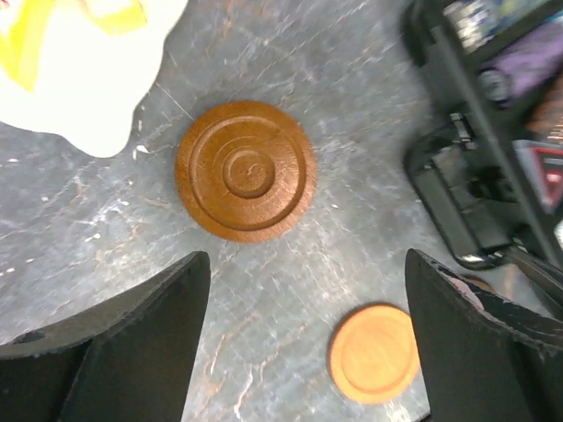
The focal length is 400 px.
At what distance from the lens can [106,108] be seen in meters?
0.283

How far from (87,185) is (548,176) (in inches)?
14.55

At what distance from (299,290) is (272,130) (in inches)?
5.30

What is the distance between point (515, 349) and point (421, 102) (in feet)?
1.041

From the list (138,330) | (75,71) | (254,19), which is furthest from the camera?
(254,19)

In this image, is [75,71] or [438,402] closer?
[438,402]

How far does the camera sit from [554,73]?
30.1 centimetres

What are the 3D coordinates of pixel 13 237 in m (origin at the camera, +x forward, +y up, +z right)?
(0.293, -0.019, -0.188)

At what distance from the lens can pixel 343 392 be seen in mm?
346

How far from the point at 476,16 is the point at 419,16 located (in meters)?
0.041

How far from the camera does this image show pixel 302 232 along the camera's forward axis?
0.335 metres

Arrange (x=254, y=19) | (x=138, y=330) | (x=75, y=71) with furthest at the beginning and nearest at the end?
(x=254, y=19), (x=75, y=71), (x=138, y=330)

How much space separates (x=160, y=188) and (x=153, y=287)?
21.3cm

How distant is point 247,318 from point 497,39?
0.986ft

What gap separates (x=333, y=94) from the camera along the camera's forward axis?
0.330 metres

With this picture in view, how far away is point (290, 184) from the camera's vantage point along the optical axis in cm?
31.9

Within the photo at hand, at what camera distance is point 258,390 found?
1.109 feet

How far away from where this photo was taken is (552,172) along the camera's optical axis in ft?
1.056

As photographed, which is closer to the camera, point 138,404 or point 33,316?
point 138,404

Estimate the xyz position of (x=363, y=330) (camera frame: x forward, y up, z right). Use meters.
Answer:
(0.346, -0.105, 0.073)

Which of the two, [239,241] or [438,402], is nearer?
[438,402]

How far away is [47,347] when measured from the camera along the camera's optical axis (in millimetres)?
67

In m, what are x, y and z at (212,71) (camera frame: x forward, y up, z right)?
(0.310, 0.108, -0.053)
